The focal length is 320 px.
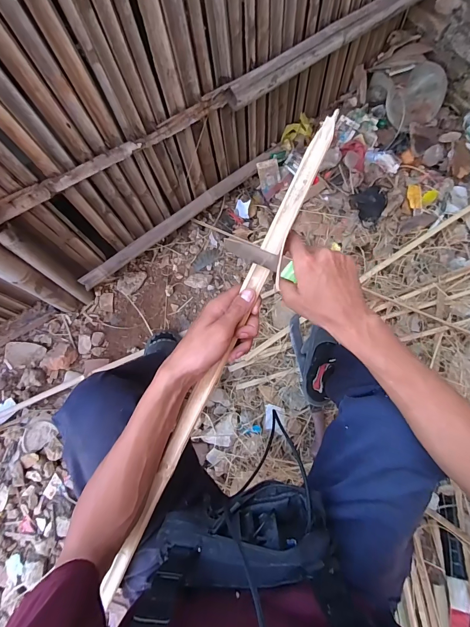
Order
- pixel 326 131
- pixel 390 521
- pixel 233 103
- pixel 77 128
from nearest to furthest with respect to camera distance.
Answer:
pixel 326 131, pixel 390 521, pixel 77 128, pixel 233 103

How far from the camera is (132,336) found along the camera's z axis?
109.8 cm

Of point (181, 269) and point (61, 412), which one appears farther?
point (181, 269)

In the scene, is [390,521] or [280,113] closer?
[390,521]

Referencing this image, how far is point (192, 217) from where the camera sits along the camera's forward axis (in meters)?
1.125

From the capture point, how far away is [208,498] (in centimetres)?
50.0

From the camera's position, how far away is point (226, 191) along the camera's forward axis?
115.1cm

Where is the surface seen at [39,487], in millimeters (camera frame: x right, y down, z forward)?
(-602, 534, 984)

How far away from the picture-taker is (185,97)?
80.8 centimetres

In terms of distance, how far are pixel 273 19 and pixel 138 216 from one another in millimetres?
622

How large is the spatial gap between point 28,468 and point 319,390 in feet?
2.989

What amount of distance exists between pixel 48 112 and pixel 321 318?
0.690 meters

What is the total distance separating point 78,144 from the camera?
736mm

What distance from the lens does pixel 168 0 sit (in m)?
0.631

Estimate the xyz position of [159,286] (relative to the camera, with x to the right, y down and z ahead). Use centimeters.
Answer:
(-26.8, -9.6, 113.4)

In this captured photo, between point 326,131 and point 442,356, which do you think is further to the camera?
point 442,356

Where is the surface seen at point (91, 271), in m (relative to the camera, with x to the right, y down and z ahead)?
(-0.461, -0.135, 1.027)

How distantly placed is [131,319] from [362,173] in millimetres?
961

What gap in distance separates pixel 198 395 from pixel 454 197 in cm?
114.0

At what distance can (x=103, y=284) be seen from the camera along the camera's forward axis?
1.137 m

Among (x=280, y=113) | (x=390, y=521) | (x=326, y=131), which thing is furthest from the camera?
(x=280, y=113)

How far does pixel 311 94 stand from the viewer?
110.6cm

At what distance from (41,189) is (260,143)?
2.374 ft
